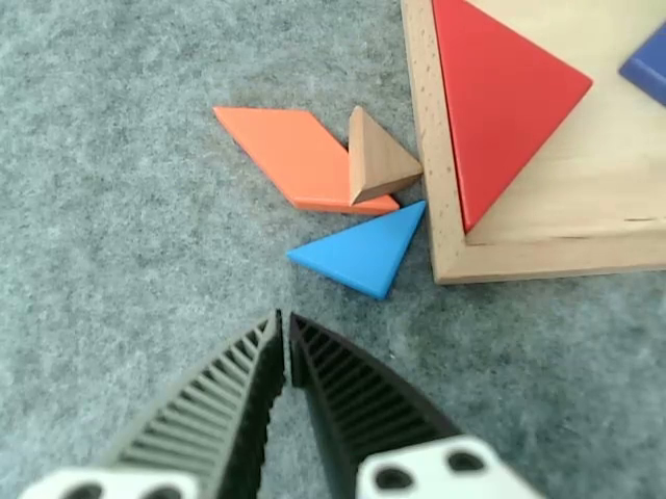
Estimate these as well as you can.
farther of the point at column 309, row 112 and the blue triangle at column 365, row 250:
the point at column 309, row 112
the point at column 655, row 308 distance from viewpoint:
14.5 cm
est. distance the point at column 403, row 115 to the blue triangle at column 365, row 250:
5.5 cm
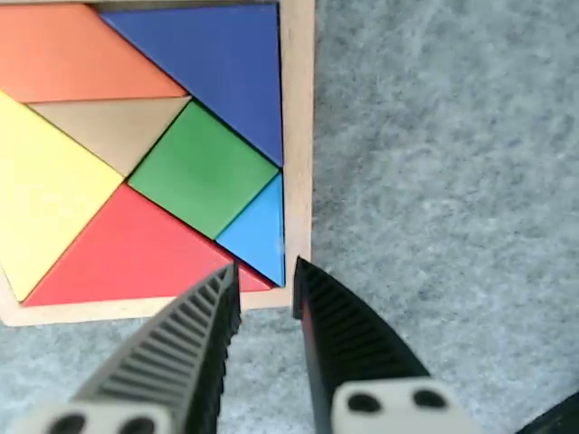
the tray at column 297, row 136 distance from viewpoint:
13.3 cm
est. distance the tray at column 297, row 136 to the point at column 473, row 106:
6.3 cm
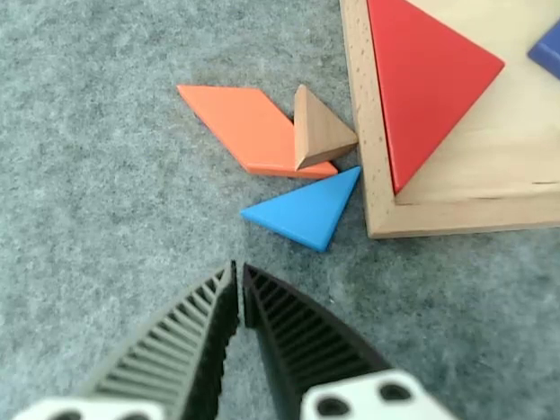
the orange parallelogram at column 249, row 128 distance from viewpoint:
15.9 cm
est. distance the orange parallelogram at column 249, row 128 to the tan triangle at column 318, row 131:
2.8 cm
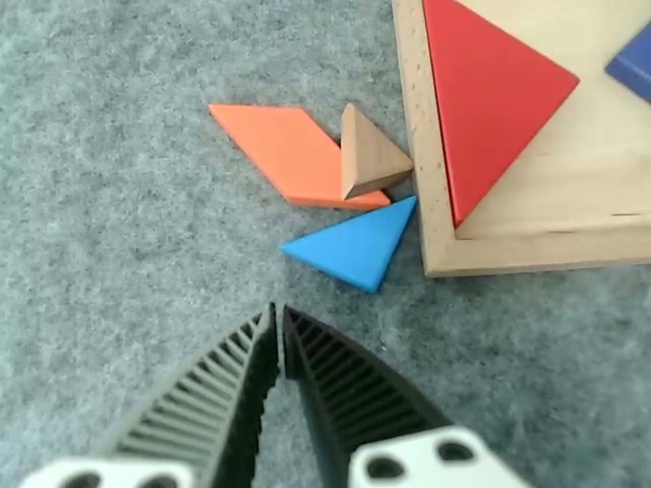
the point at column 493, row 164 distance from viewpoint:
14.7 cm
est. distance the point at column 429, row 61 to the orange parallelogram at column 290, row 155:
5.8 cm
